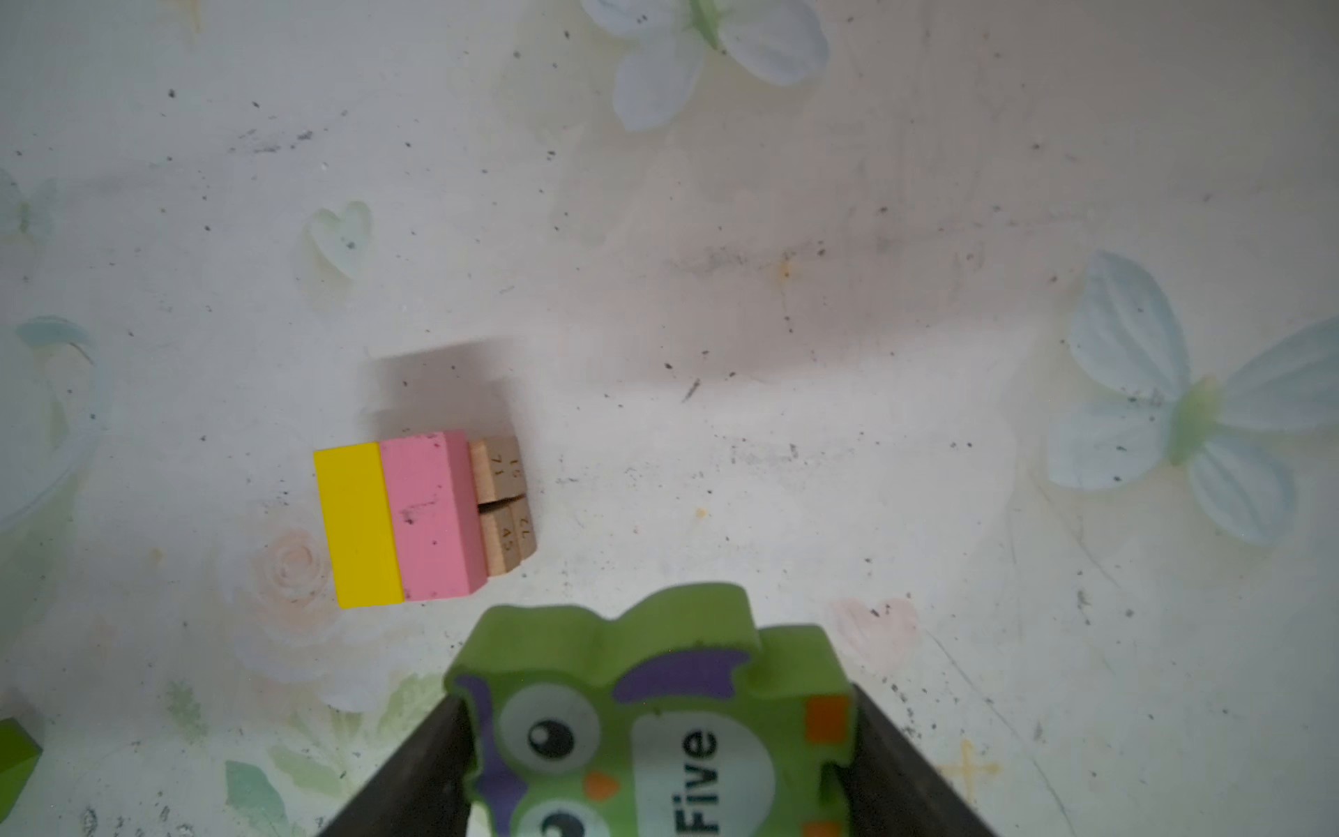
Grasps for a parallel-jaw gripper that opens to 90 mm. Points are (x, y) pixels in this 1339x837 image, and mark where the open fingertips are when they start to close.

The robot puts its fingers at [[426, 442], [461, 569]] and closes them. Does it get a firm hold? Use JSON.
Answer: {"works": false, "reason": "too_narrow"}

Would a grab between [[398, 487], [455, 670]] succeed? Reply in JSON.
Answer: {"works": false, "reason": "finger_hits_object"}

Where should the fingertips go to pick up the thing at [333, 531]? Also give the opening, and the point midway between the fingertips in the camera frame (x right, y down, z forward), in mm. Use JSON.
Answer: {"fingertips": [[421, 404], [466, 607]], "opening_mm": 87, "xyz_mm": [-95, 27, 209]}

